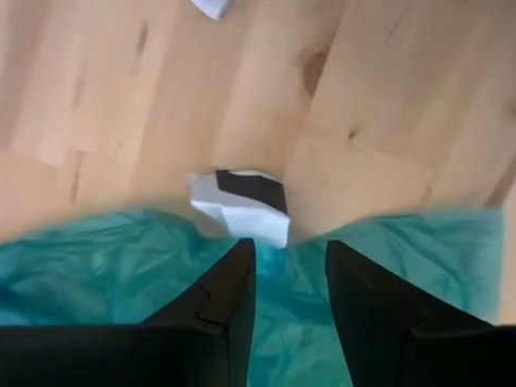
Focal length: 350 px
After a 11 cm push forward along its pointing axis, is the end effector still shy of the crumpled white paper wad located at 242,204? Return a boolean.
false
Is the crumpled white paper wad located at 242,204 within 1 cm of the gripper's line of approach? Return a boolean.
false
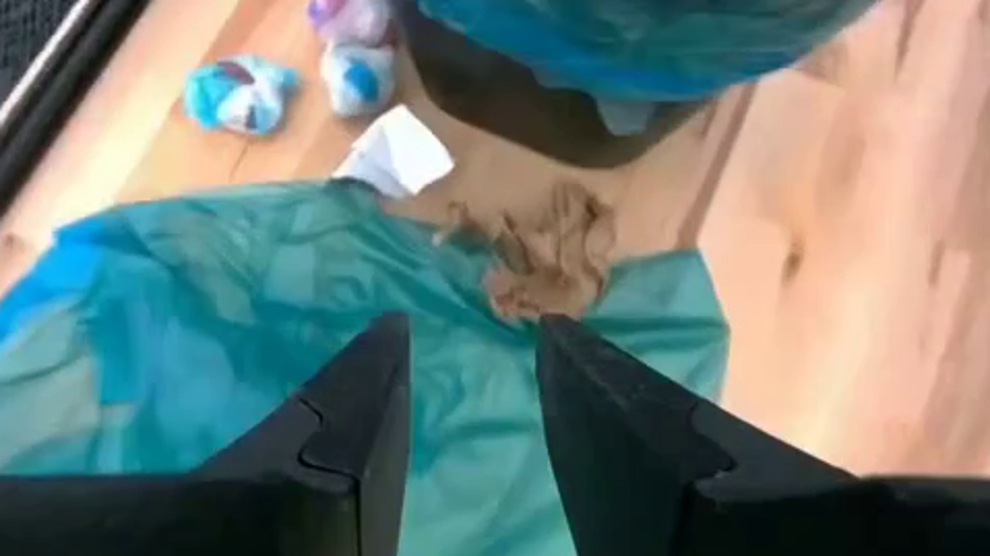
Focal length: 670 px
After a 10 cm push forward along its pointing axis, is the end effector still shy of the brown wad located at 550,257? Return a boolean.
true
